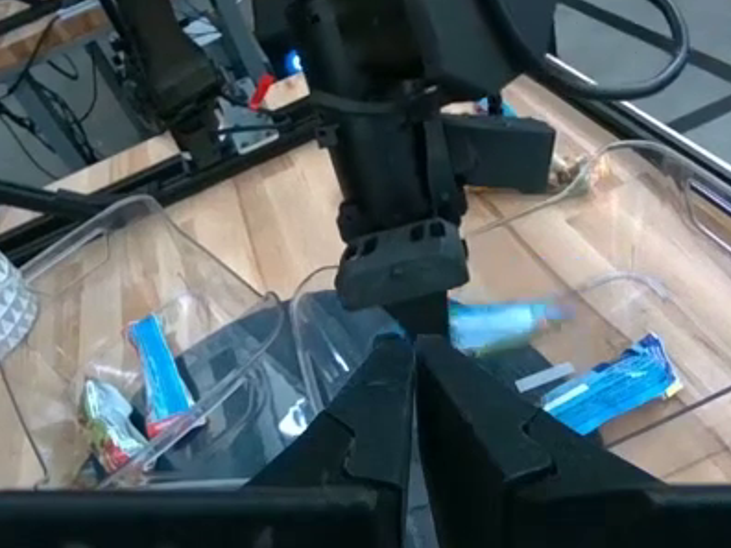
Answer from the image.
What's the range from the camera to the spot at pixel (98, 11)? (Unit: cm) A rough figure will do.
145
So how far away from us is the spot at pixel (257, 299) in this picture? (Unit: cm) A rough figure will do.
53
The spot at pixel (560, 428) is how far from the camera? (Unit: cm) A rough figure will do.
7
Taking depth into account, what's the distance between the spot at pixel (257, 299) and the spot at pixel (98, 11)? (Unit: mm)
1265
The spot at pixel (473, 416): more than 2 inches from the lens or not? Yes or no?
yes
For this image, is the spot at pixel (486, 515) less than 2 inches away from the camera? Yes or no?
no
